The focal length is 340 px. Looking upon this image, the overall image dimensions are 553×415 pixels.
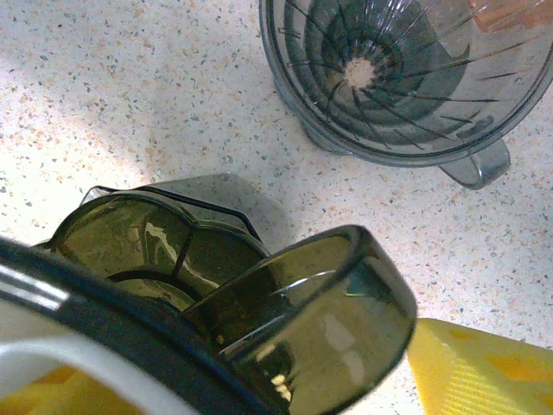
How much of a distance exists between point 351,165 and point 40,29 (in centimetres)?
19.2

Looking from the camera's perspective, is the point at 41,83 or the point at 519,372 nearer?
the point at 519,372

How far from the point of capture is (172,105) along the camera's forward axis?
194 mm

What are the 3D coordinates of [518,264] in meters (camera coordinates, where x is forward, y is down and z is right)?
(0.209, 0.034, 0.150)

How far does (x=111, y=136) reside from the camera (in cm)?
19.5

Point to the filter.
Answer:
[34,363]

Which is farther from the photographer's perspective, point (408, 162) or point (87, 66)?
point (87, 66)

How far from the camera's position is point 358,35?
174mm

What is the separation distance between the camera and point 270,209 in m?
0.202

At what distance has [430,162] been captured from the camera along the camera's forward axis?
0.387ft

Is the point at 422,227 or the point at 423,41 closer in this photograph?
the point at 423,41

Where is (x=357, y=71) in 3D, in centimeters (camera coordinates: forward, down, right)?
(19.3, -8.0, 4.6)

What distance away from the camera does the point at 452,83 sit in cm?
14.6

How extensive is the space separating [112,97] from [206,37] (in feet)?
0.209

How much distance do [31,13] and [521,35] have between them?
0.239 metres

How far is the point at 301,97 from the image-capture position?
117 mm

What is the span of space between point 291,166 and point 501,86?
10.8 centimetres

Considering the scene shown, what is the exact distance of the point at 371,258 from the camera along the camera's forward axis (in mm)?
45
